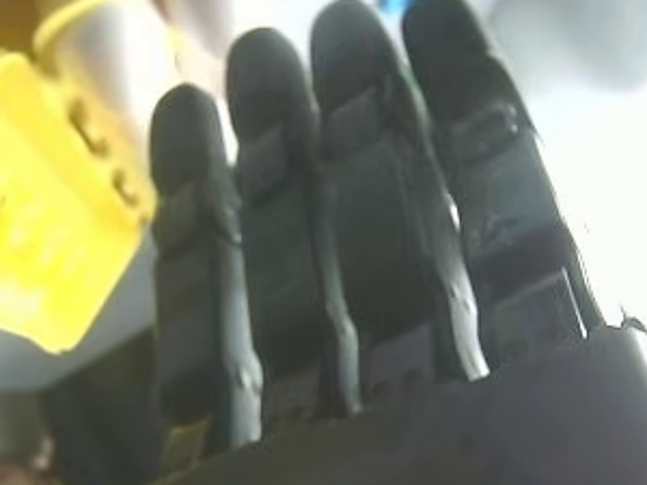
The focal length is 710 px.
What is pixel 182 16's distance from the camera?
0.25 meters

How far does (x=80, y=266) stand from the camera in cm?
34.6

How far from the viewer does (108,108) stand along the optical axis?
0.26 meters

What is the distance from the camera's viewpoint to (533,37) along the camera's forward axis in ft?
1.87

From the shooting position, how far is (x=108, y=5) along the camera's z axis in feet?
0.79

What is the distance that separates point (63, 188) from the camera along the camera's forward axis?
0.31 m

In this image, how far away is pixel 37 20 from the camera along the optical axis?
0.27m

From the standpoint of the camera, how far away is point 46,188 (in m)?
0.30

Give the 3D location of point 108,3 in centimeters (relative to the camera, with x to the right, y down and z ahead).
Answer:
(-7.1, -7.9, 24.0)

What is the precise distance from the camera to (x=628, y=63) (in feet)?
1.71
